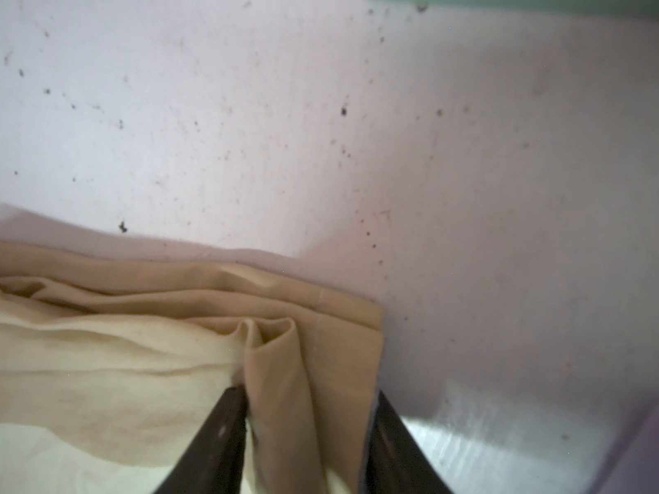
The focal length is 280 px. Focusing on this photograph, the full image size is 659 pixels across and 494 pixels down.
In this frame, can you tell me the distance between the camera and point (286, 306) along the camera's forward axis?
84 mm

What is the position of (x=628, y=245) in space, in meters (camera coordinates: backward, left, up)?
(-0.077, -0.077, 0.000)

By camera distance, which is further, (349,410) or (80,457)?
(80,457)

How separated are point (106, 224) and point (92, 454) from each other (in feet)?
0.28

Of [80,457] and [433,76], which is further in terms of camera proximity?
[80,457]

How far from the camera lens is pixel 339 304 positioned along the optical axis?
0.276 ft

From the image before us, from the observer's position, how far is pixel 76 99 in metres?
0.09

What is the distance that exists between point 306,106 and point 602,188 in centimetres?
8.0

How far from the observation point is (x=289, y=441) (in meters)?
0.08

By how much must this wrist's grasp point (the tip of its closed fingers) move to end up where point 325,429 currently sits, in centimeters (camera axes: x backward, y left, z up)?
(1.2, -0.4, -0.1)

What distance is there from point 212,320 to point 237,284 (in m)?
0.01

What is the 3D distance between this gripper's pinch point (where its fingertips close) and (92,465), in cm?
9.6

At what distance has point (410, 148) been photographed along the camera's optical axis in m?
0.08

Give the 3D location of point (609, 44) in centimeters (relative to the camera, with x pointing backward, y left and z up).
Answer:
(-6.9, -6.5, 4.4)

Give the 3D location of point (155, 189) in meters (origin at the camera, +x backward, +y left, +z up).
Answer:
(-0.090, 0.060, 0.018)

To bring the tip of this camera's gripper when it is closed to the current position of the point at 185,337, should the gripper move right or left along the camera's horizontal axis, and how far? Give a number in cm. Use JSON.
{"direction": "left", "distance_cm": 4.0}

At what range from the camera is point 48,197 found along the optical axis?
0.10 metres

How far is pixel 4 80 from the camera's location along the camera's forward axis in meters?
0.10

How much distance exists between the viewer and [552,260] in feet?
0.26

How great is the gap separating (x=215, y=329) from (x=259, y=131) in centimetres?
5.9

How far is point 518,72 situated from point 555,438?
100 millimetres

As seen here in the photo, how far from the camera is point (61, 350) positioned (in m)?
0.09

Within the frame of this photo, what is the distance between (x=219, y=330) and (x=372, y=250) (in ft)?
0.18

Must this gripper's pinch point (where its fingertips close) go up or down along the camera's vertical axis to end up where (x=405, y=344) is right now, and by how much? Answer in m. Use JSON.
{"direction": "up", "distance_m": 0.021}
